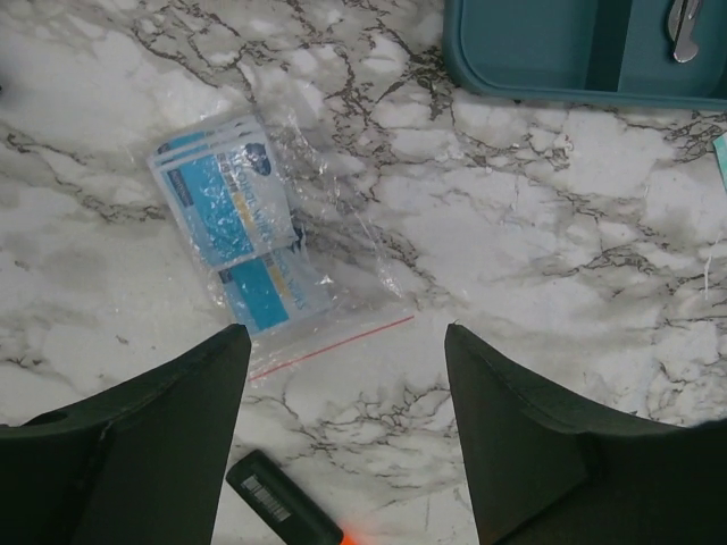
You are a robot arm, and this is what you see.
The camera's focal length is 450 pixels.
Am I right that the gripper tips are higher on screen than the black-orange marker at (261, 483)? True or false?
True.
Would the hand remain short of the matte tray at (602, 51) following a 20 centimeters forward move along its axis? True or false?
False.
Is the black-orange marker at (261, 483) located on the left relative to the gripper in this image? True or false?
True.
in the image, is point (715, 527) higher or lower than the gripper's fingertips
Point (715, 527) is lower in the image.
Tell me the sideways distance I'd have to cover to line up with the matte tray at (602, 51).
Approximately 4.6 inches to the right.
